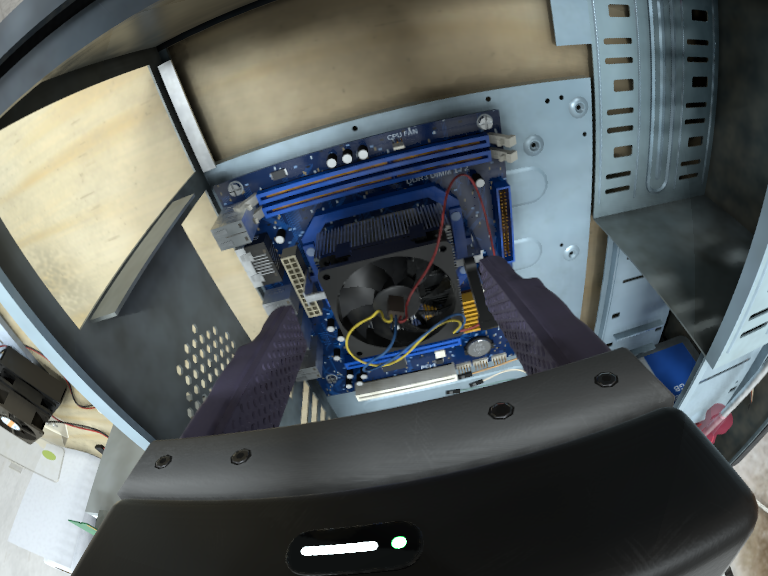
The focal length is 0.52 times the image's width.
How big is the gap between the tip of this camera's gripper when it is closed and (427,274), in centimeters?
4.1

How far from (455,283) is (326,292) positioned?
69 mm

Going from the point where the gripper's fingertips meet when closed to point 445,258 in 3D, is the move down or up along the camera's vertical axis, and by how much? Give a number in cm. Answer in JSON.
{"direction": "up", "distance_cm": 2.3}

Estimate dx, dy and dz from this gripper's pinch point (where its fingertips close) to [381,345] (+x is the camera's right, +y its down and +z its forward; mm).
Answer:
(-4, 27, 53)

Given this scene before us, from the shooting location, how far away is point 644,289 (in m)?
0.276

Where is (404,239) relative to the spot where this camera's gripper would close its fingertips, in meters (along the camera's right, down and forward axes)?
(0.008, -0.033, 0.018)

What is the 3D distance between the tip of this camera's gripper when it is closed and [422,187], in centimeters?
8.3

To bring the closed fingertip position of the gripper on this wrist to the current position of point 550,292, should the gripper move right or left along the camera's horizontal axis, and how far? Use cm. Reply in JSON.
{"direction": "right", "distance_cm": 5.4}

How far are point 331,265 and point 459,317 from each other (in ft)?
0.264

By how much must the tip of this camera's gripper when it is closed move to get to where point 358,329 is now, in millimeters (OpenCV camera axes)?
(-18, 17, 48)

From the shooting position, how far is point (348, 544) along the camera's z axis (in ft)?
0.148

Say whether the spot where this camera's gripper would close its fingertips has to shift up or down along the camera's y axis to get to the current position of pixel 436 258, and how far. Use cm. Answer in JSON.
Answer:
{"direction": "up", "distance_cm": 2.3}

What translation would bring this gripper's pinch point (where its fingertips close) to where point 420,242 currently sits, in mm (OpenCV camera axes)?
(17, -32, 22)

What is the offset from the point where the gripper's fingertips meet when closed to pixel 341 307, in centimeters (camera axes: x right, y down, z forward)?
(-2.7, 0.3, 3.6)

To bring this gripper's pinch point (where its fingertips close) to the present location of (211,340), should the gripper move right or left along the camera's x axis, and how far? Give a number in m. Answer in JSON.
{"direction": "left", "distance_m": 0.094}

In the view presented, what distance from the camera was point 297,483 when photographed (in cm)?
6.0

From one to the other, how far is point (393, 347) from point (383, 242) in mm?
69

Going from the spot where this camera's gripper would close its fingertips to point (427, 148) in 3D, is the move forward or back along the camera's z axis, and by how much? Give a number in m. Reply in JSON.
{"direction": "forward", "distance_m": 0.025}

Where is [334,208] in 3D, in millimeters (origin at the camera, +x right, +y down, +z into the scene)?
(-30, -48, 235)

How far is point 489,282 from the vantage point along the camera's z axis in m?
0.159
